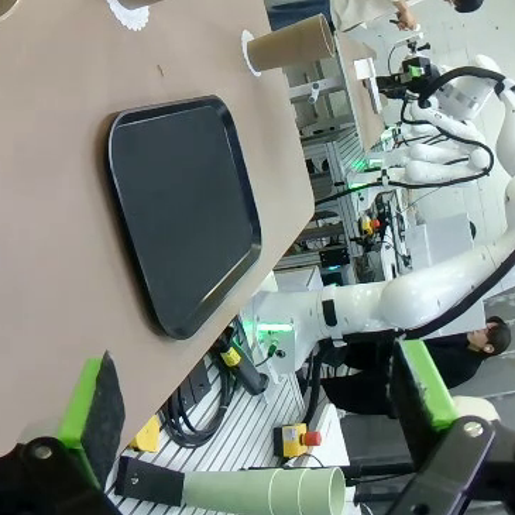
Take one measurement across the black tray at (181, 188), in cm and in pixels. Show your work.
Actual size ≈ 26.4 cm
Edges: (159, 105), (214, 311)
Size in pixels = √((214 - 159)² + (311 - 105)²) = 213 px
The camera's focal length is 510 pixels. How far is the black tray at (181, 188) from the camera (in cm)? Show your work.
Depth = focal length × actual size / size in pixels = 510 × 26.4 / 213 = 63.2 cm
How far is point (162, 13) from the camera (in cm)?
67.7
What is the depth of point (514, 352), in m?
4.076
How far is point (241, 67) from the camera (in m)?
0.923
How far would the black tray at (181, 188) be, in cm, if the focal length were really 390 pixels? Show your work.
Depth = focal length × actual size / size in pixels = 390 × 26.4 / 213 = 48.3 cm
